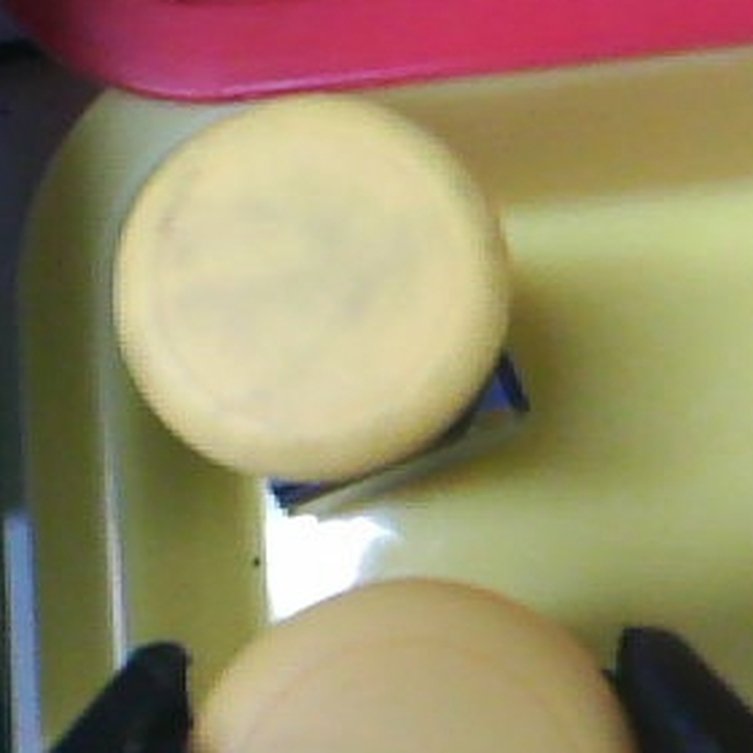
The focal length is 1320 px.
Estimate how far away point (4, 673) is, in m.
0.14
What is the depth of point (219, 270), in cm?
12.6
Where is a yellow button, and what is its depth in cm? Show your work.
Pixel: (313, 256)
Edge pixels: (134, 378), (485, 202)
Size in pixels = √((485 - 134)² + (378 - 202)²) = 393 px
Actual size ≈ 3.8 cm
Distance from the camera = focal length × actual size / size in pixels = 1320 × 3.8 / 393 = 12.8 cm
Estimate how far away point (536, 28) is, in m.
0.17
